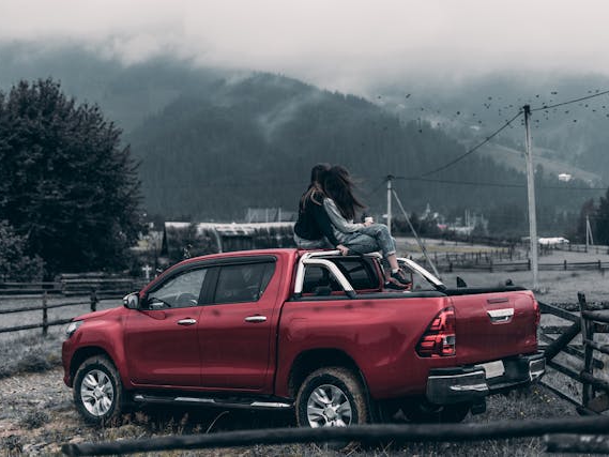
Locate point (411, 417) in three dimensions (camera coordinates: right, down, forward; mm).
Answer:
(1079, 1911, 7601)

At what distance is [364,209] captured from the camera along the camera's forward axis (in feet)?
25.9

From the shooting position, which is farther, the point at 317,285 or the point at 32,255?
the point at 32,255

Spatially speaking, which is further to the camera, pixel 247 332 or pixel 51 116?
pixel 51 116

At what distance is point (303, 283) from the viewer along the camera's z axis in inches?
299

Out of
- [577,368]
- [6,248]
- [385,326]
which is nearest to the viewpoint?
[385,326]

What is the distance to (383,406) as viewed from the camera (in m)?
6.53

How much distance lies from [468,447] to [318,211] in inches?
114

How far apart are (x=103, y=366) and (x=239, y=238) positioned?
163ft

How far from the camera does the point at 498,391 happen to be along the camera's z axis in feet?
21.8

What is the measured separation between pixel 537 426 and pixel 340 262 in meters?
5.62

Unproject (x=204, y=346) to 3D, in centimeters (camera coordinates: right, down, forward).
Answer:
(-103, 122, 780)

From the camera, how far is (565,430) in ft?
7.71

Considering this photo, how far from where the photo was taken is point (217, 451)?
7099 millimetres

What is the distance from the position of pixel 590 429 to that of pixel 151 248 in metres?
64.0

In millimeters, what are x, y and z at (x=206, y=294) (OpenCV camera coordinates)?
(-1052, 709, 8043)

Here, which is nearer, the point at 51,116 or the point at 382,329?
the point at 382,329

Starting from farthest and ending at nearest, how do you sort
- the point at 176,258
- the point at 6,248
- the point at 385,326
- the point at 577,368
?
the point at 176,258
the point at 6,248
the point at 577,368
the point at 385,326

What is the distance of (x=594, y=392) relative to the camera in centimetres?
812

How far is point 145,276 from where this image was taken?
151 feet

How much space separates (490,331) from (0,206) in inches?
1433

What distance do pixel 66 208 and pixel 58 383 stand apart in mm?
28478

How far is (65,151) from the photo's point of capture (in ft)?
132
